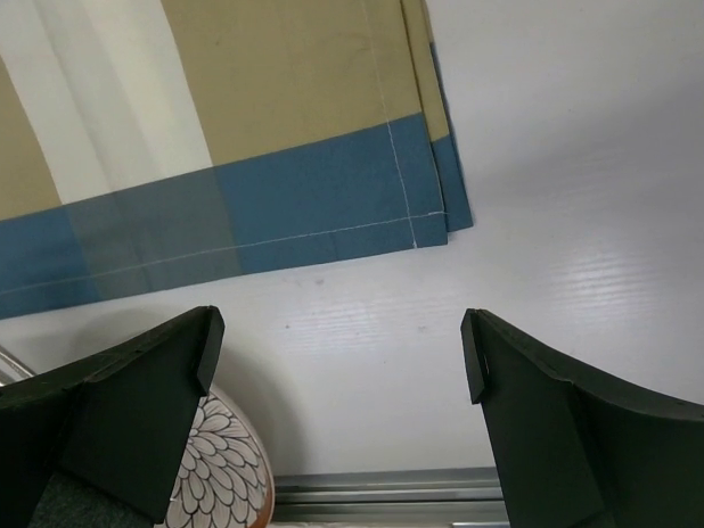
what is distance of the spot at pixel (661,404) to the camera
(in centimeters) Leave out the unit.
7.1
What is the depth value of the spot at pixel (316,63) (centimeters)? Leave out the unit.
25.7
Please report the distance between the lens and the spot at pixel (76,27). (in centimeters) Leave out the unit.
28.4
Work out how far the spot at pixel (1,161) is from the camera's viewpoint. (in centimeters) Leave out the unit.
34.2
